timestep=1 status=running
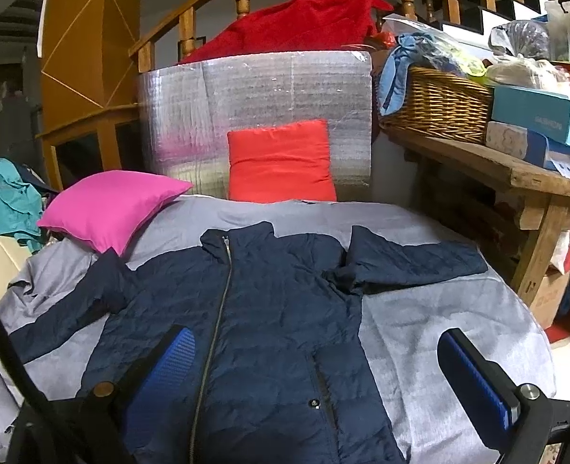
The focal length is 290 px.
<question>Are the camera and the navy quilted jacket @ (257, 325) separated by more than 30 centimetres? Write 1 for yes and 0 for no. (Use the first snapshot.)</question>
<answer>1</answer>
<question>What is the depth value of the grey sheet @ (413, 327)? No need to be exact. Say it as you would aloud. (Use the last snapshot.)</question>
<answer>forty-three centimetres</answer>
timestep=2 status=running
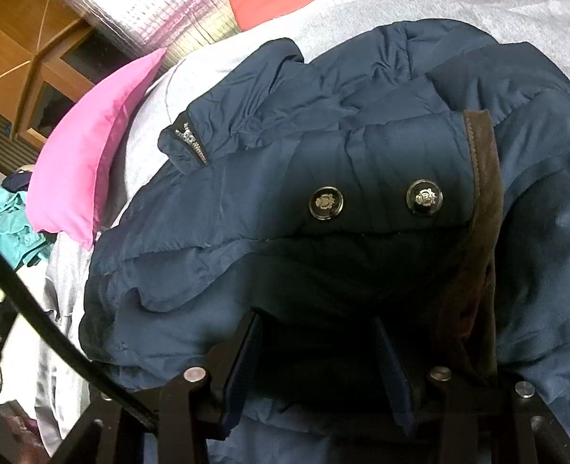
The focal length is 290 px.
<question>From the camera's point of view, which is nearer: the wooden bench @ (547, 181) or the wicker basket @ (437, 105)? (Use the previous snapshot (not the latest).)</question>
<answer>the wooden bench</answer>
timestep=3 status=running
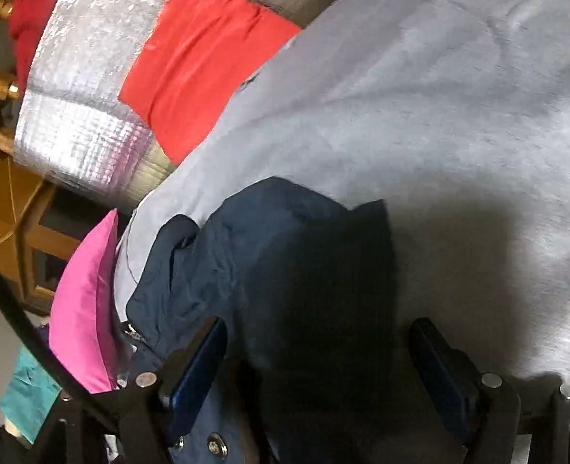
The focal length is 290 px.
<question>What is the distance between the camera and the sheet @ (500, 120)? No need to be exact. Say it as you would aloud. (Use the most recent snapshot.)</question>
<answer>ten centimetres</answer>
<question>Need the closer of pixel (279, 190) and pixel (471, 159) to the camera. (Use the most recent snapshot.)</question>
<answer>pixel (471, 159)</answer>
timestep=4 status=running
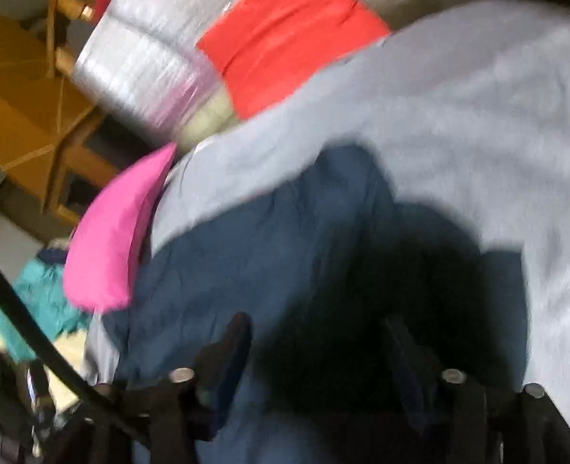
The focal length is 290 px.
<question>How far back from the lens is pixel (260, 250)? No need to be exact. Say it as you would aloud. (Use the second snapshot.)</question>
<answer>thirteen centimetres</answer>
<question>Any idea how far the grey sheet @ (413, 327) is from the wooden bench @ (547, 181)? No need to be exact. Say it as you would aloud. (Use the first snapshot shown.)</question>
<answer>forty-two centimetres</answer>
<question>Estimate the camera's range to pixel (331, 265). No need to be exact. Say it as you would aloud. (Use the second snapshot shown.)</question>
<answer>eleven centimetres</answer>
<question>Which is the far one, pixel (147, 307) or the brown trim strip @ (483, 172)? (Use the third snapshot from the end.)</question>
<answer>pixel (147, 307)</answer>
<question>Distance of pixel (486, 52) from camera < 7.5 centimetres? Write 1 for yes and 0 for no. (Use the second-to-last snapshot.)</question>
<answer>0</answer>
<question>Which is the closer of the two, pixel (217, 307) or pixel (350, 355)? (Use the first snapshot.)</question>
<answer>pixel (350, 355)</answer>
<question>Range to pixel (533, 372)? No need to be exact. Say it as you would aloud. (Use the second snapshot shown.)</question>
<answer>six centimetres</answer>
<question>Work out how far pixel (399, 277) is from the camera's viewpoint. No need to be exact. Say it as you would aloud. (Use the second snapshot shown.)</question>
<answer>ten centimetres</answer>
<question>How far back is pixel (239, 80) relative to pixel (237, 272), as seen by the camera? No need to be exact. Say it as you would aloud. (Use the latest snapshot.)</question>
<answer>forty centimetres</answer>
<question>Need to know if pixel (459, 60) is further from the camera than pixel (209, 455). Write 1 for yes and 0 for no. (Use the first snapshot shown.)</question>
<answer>1</answer>
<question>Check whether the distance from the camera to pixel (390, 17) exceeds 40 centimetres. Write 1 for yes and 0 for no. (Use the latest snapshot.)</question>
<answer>1</answer>
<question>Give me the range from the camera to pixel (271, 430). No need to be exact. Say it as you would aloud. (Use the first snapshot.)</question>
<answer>twenty-nine centimetres</answer>
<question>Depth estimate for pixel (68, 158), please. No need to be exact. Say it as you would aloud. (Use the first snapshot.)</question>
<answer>one hundred one centimetres</answer>
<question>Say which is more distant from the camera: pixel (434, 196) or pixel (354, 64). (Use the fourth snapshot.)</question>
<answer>pixel (354, 64)</answer>
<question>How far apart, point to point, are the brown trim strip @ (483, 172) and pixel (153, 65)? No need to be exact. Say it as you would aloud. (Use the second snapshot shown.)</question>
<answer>fifty-eight centimetres</answer>
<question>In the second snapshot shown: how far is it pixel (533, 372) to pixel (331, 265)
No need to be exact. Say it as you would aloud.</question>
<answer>nine centimetres</answer>
